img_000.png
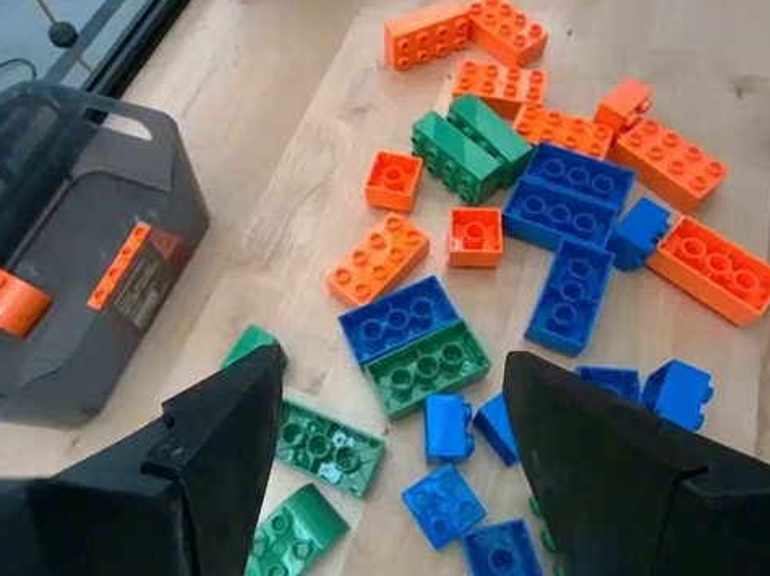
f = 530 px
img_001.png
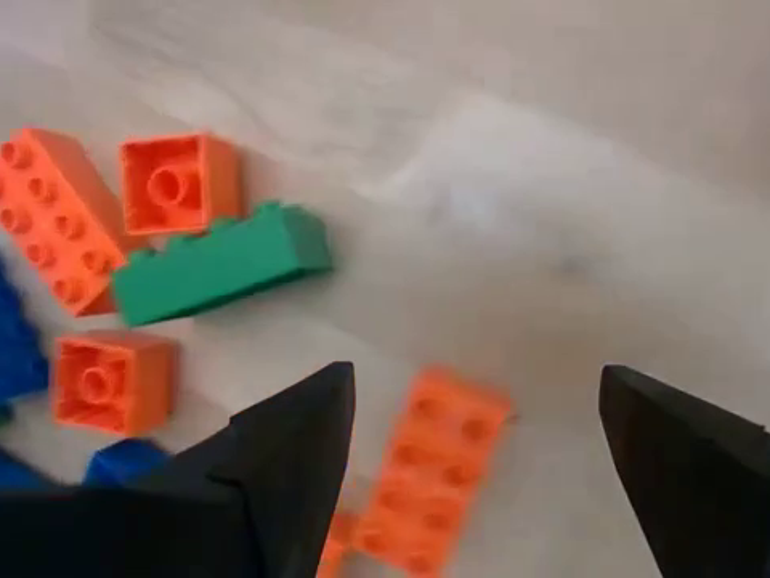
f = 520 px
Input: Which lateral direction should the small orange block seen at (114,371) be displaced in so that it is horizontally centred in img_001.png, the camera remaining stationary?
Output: right
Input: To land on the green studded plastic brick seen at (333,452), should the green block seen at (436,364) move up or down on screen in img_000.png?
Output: down
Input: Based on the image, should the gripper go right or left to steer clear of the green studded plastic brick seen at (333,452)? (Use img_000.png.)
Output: right
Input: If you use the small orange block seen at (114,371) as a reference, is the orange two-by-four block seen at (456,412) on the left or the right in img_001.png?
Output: right
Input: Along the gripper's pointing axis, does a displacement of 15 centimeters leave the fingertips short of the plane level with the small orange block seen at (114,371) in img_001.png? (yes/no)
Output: no
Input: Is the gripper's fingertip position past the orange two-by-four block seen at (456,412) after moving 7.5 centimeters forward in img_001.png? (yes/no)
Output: yes
